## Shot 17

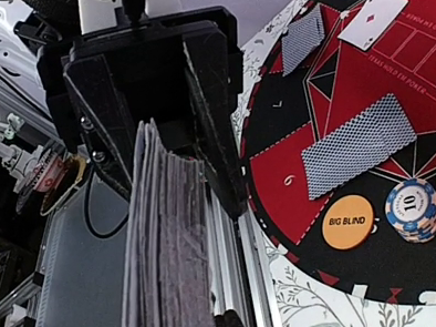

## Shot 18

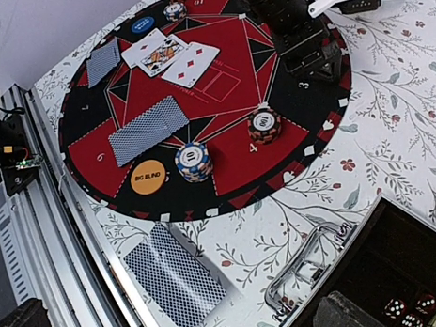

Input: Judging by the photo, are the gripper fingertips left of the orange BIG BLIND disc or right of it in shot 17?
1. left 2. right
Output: 1. left
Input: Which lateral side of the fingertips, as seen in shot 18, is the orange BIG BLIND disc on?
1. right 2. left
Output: 2. left
